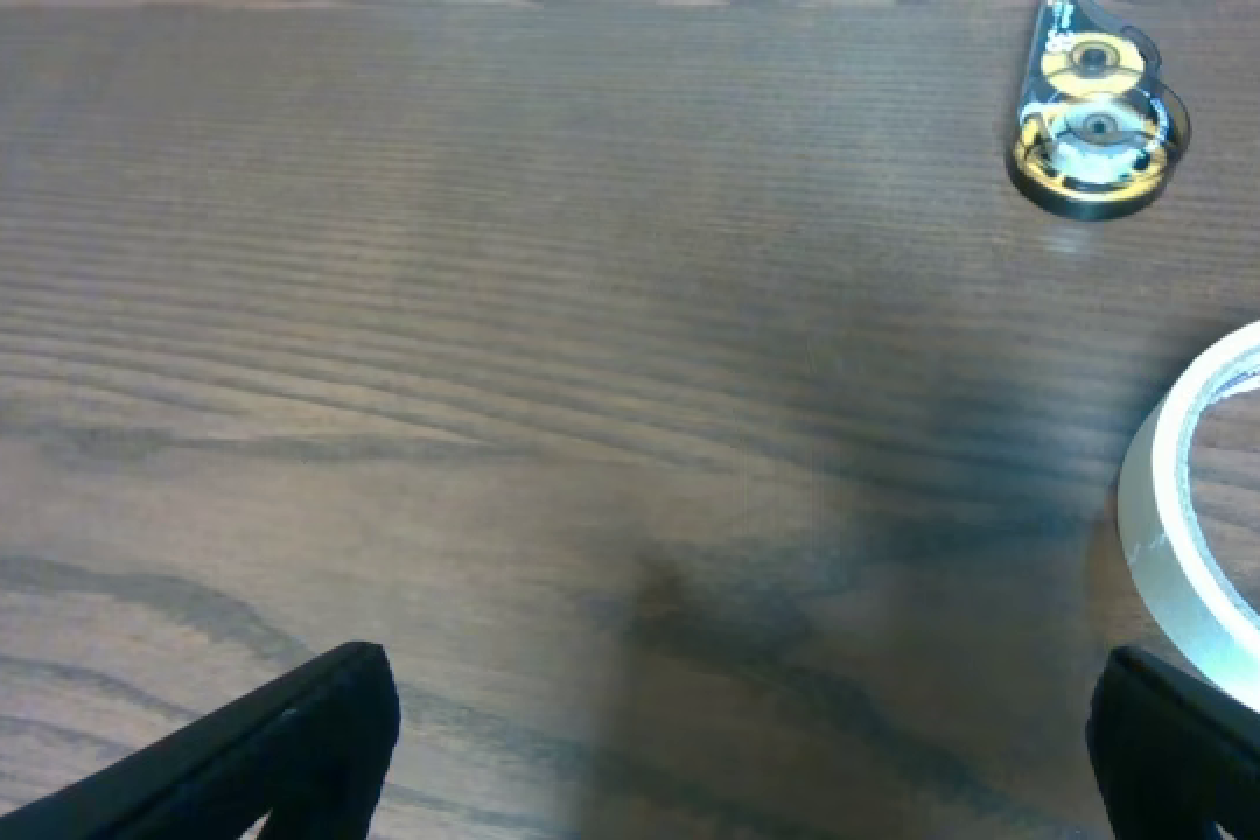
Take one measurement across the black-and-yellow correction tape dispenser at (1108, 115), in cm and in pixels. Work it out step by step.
Real size ≈ 4.8 cm
Edge pixels: (1020, 97), (1189, 132)
Size in pixels = √((1189 − 1020)² + (132 − 97)²) = 173 px
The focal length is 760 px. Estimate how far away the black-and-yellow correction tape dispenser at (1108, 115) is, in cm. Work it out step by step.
Distance = focal length × real size / size in pixels = 760 × 4.8 / 173 = 21.1 cm
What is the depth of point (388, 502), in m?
0.204
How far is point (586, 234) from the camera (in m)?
0.236
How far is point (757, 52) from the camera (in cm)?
26.1
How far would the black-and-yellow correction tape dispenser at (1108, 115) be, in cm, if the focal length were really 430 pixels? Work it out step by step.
Distance = focal length × real size / size in pixels = 430 × 4.8 / 173 = 11.9 cm
